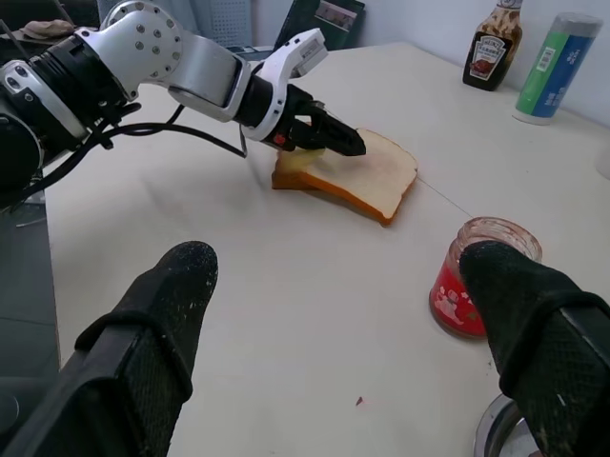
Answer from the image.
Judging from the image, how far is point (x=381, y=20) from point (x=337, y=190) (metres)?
0.724
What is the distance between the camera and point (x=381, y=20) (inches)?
36.1
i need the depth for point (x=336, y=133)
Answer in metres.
0.373
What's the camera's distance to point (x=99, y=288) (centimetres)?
29.7
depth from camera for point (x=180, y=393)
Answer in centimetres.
7.5
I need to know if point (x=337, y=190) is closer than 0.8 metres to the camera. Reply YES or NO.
YES
